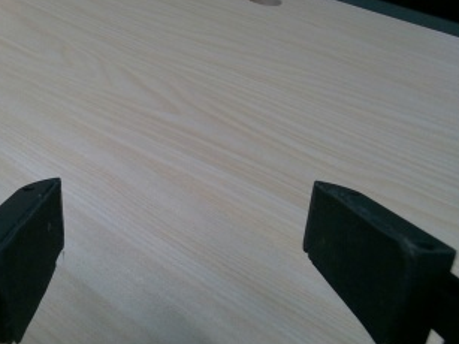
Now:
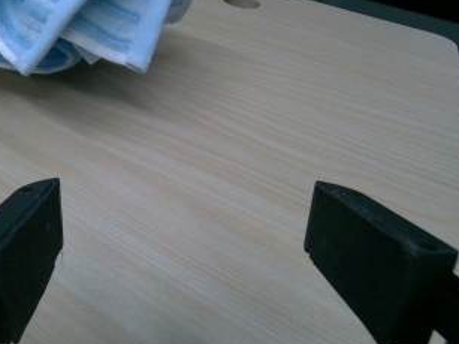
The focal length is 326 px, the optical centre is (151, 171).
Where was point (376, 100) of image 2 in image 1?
[402, 105]
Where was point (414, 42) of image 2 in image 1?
[441, 45]
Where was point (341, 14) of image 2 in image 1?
[365, 14]
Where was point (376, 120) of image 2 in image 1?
[402, 126]
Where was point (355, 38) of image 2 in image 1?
[379, 39]
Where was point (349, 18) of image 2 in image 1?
[372, 19]
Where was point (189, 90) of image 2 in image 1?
[211, 88]
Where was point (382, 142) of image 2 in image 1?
[409, 149]
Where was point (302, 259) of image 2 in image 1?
hidden
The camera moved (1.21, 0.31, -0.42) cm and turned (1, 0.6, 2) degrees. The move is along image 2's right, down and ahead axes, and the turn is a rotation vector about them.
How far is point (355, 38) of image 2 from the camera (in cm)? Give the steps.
In image 1: (379, 39)
Lens distortion: small
Without the rotation = (379, 39) rotated by (-1, -0.6, -2) degrees = (368, 39)
Shift in x = 368 - 355 = 13 px
Pixels from centre = 368 - 151 = 217 px
Depth = (focal length · move right - pixels from centre · move ahead) / shift = (326 · 1.21 - 217 · (-0.42)) / 13 = (394.46 - (-91.14)) / 13 = 485.6 / 13 = 37.4 cm
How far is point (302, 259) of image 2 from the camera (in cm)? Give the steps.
In image 1: hidden, so can't triangulate
Estimated depth ≈ 16.3 cm
